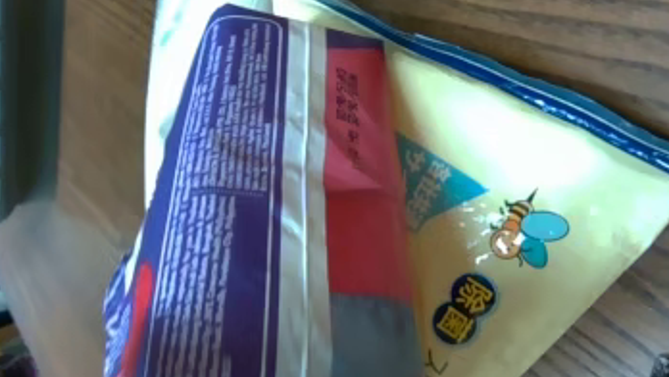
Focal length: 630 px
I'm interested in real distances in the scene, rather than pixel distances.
(1) Pixel <354, 376> and pixel <650, 118>: distance? Answer in a sentence.
Solution: The direct distance between pixel <354, 376> and pixel <650, 118> works out to 9.8 centimetres.
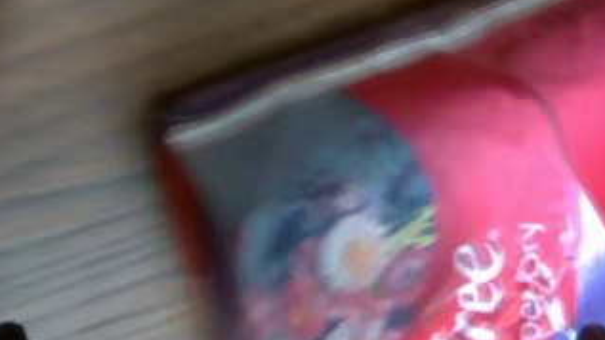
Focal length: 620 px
(2) Pixel <338, 146> and pixel <71, 266>: distance? Answer in a sentence.
Solution: The direct distance between pixel <338, 146> and pixel <71, 266> works out to 7.8 centimetres.
